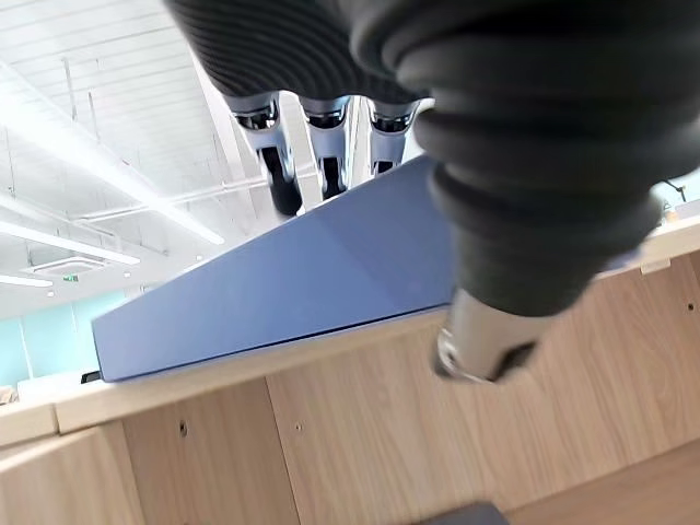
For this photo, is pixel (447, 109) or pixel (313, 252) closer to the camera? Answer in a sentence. Pixel (447, 109) is nearer.
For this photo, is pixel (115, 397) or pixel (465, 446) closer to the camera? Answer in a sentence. Pixel (115, 397) is nearer.
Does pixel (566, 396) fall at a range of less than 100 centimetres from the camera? yes
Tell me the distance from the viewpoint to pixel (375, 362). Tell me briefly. Looks like 45.9 centimetres.
